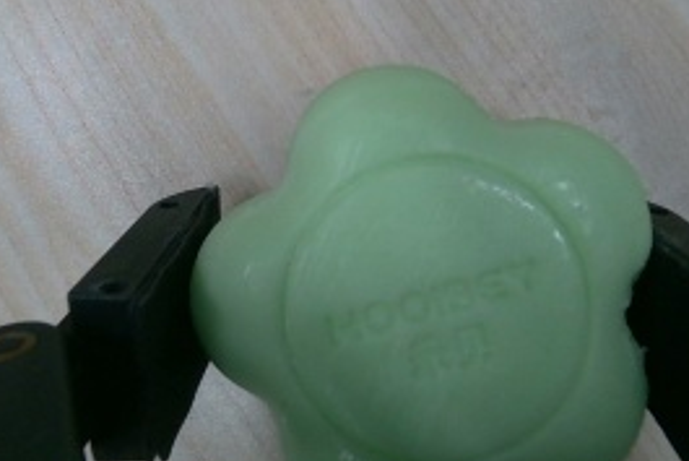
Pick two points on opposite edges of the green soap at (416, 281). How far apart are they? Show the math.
Physical span ≈ 5.7 cm
Opposite edges: (193, 281), (630, 281)
Span in the image = 630 - 193 = 437 px
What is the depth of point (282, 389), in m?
0.071
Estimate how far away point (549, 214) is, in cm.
6.8
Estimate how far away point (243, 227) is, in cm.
7.4
